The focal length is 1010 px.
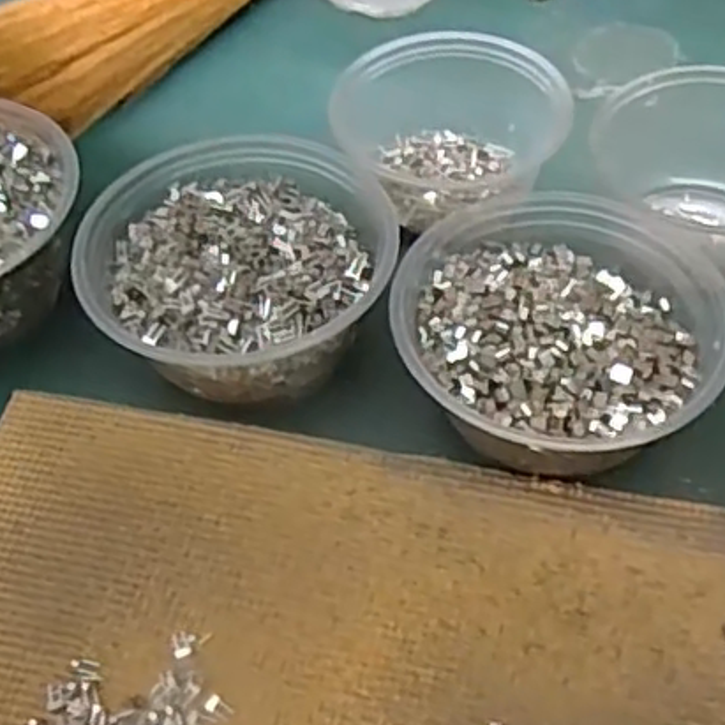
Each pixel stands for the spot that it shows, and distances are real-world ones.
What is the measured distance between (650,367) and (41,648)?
25.7 centimetres

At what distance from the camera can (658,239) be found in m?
0.445

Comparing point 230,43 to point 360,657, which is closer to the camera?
point 360,657

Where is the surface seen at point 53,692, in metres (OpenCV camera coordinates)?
(-0.111, 0.120, 0.365)

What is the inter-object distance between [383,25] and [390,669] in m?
0.405

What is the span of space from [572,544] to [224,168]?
23.4cm

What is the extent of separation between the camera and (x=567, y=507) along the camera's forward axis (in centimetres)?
40.8

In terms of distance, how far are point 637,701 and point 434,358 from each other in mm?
153

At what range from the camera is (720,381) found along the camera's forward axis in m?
0.382

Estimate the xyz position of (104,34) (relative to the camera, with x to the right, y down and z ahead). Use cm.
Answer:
(-14.1, -17.9, 57.5)

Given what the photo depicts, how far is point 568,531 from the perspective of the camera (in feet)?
1.319

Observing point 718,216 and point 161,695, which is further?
point 718,216

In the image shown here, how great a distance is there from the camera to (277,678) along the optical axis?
36.7 centimetres

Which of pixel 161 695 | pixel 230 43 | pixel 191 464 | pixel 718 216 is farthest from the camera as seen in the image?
pixel 230 43

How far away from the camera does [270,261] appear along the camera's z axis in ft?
1.464

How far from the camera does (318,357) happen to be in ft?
1.411

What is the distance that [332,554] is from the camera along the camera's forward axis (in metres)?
0.399

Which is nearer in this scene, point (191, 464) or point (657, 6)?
point (191, 464)

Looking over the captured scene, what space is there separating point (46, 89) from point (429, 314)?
269 mm

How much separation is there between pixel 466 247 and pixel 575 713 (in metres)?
0.201

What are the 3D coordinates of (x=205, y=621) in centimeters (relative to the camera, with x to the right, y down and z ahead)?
(-5.9, 9.9, 38.4)

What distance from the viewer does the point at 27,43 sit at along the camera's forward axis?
55.6cm

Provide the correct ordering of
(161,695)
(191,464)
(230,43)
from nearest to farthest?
(161,695) < (191,464) < (230,43)
